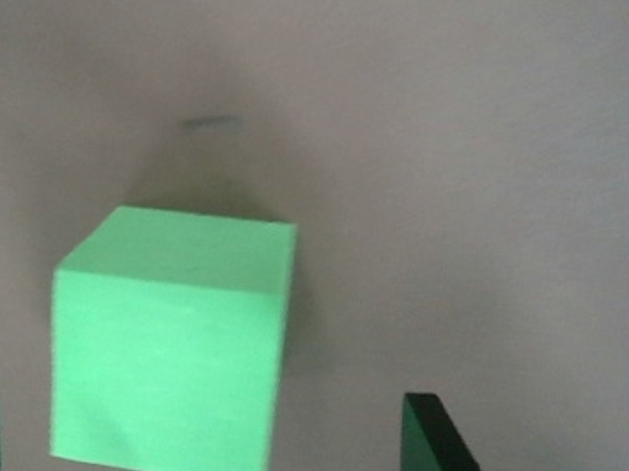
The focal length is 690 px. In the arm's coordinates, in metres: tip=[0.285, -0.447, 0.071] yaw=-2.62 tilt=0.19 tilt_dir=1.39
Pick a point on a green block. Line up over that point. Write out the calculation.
Green block: at (176, 342)
Where the gripper would land: (210, 396)
Error right in the picture ~ -0.009 m
Error up in the picture ~ 0.015 m
Picture right, in the arm's axes = (cos(yaw), sin(yaw)) = (cos(-2.62), sin(-2.62)) = (-0.867, -0.498)
Picture up, in the arm's axes = (-sin(yaw), cos(yaw)) = (0.498, -0.867)
Move = error right * picture right + error up * picture up = -0.009 * (-0.867, -0.498) + 0.015 * (0.498, -0.867) = (0.015, -0.009) m
Target = tip + move = (0.285, -0.447) + (0.015, -0.009) = (0.300, -0.456) m
Length of the move = sqrt(0.015**2 + (-0.009)**2) = 0.017 m
Already lined up (within 0.02 m)? 0.017 < 0.02, so yes
